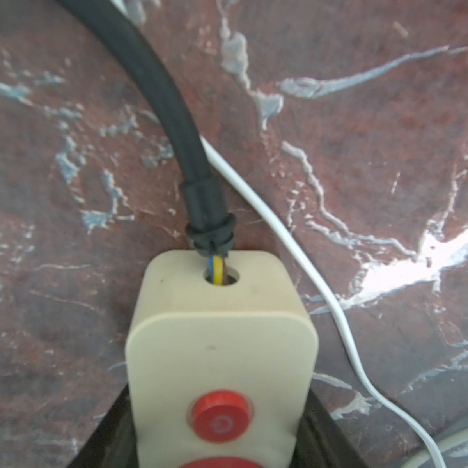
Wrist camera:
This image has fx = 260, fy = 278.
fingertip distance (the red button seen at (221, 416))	30 millimetres
